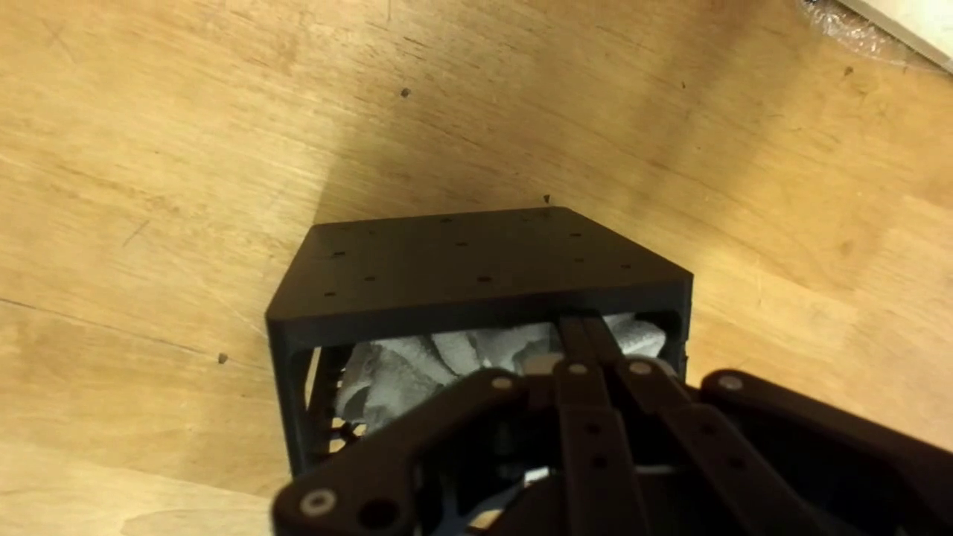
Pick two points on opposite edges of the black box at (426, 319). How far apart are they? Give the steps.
Physical span ≈ 13.4 cm
Edges: (271, 359), (664, 258)
Span in the image = √((664 - 271)² + (359 - 258)²) = 406 px
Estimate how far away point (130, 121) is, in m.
0.253
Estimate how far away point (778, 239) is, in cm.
33.3
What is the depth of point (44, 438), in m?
0.288
